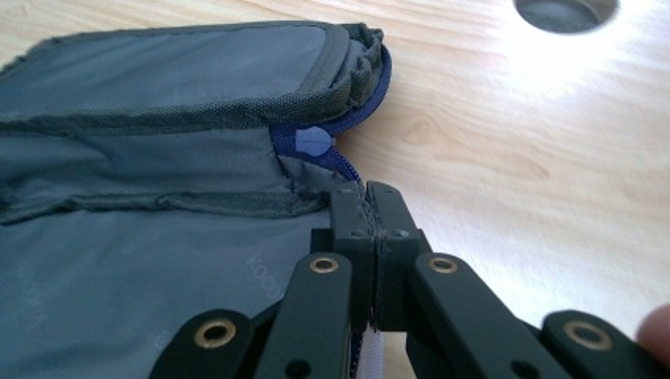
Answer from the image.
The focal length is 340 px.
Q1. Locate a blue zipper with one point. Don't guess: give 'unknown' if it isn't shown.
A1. (315, 141)

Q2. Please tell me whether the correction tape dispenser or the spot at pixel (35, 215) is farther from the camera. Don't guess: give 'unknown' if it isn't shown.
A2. unknown

